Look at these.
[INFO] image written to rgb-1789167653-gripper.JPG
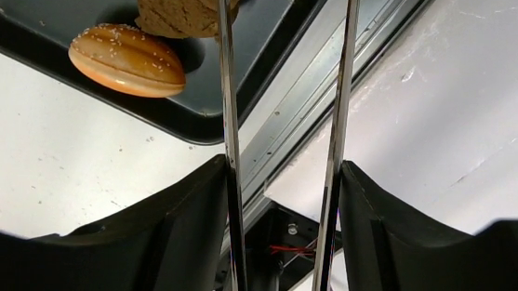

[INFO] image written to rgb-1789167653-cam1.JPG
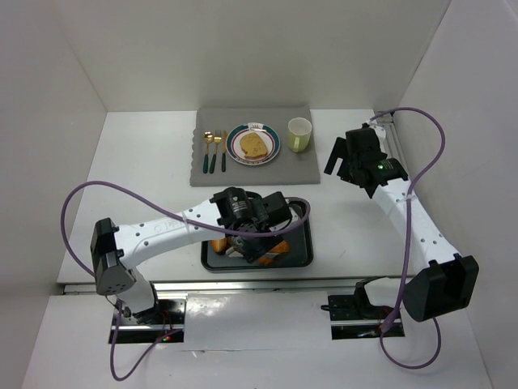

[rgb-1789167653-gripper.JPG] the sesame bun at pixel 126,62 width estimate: 0.046 m
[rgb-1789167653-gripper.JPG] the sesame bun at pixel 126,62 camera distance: 0.253 m
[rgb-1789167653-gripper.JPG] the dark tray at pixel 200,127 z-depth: 0.328 m
